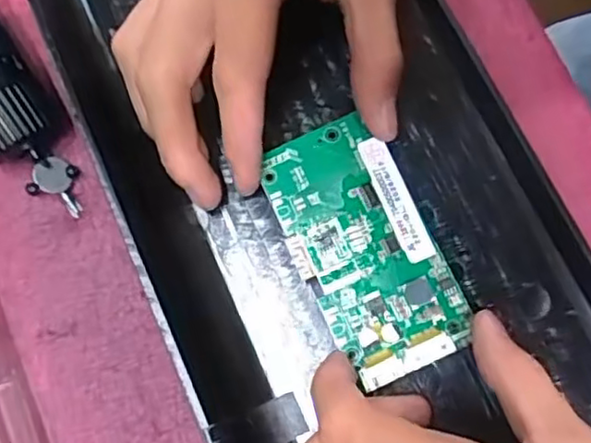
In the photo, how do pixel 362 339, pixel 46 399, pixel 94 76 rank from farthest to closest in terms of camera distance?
pixel 94 76 > pixel 46 399 > pixel 362 339

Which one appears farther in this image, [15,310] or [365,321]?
[15,310]

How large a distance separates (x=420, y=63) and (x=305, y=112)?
4.9 cm

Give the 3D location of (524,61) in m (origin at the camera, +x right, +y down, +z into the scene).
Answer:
(0.092, -0.064, 0.256)

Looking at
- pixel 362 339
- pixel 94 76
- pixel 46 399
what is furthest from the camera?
pixel 94 76

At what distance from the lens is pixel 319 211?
0.240m

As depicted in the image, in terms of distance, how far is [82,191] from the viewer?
0.865 ft

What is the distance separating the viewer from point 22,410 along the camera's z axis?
0.796ft

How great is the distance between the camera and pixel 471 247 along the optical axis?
0.240 meters

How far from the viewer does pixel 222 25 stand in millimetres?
217

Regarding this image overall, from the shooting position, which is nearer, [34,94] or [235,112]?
[235,112]

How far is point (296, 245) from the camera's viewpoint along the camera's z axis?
23.8 centimetres

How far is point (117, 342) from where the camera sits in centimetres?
24.9

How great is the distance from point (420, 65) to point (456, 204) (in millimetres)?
55

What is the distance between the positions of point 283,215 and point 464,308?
0.073 meters

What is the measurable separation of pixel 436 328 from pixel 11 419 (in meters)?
0.156

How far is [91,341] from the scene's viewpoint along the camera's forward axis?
249 mm

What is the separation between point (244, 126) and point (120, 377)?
4.09 inches

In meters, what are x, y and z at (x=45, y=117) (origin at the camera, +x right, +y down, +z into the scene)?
(-0.094, -0.039, 0.250)

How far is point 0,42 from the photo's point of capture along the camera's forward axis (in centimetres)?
24.7

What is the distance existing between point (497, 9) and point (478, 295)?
0.392 feet

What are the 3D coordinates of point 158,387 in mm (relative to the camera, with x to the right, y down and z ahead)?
(-50, 61, 243)

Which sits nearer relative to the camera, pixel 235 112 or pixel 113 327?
pixel 235 112
